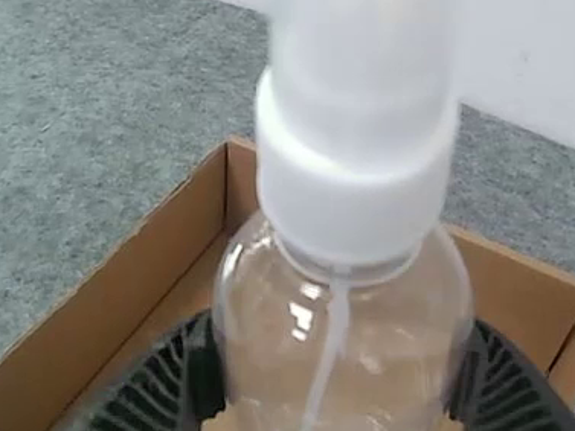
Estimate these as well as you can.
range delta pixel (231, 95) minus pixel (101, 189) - 0.052 m
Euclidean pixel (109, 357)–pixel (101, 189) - 0.094 m
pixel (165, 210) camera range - 0.269 m
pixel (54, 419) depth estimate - 0.257 m
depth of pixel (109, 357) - 0.272 m
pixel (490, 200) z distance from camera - 0.340 m
